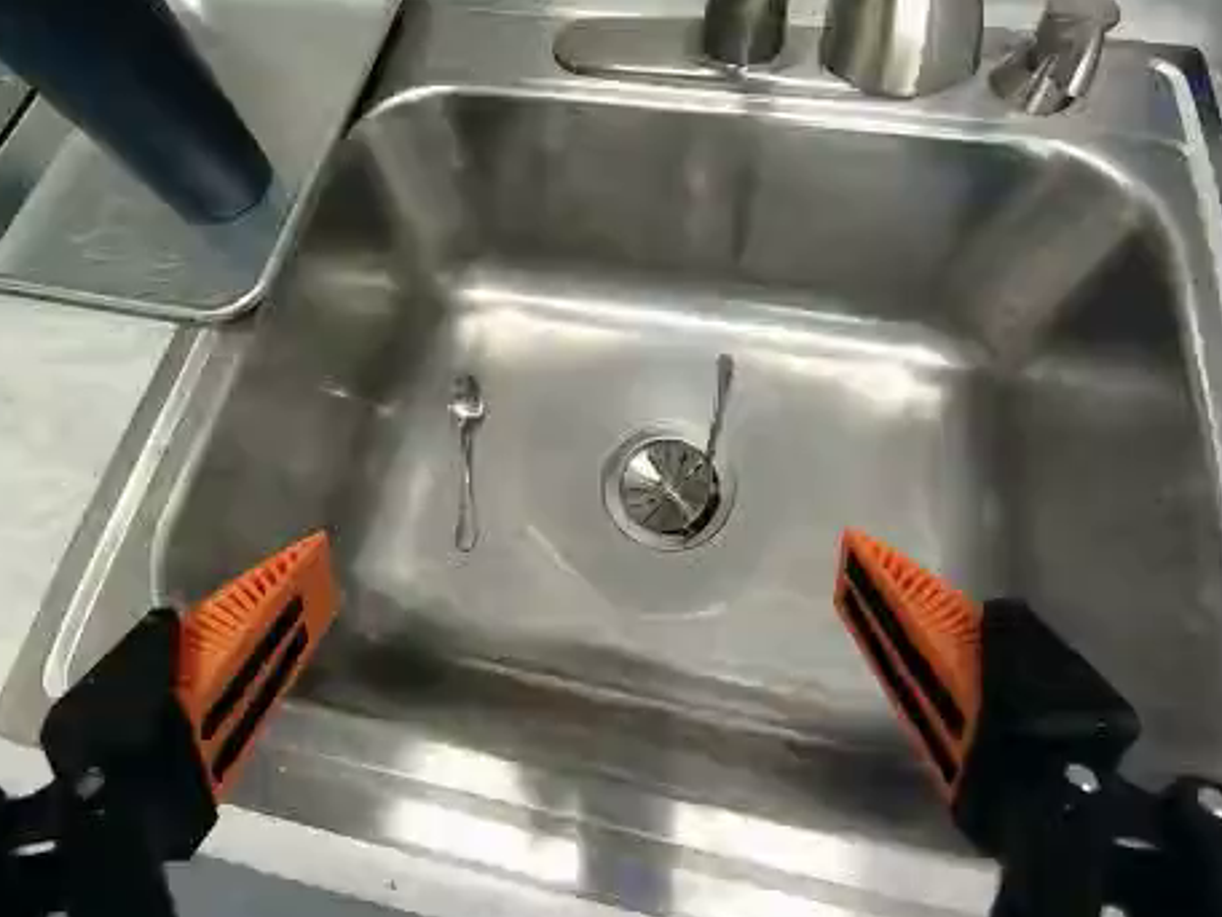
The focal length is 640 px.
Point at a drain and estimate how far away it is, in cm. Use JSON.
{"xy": [665, 494], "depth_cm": 56.2}
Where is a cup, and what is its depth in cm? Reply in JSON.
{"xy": [87, 25], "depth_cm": 29.7}
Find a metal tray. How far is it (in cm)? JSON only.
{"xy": [290, 20], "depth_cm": 50.3}
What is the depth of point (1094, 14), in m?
0.36
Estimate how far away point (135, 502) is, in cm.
35.6
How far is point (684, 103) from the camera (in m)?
0.44
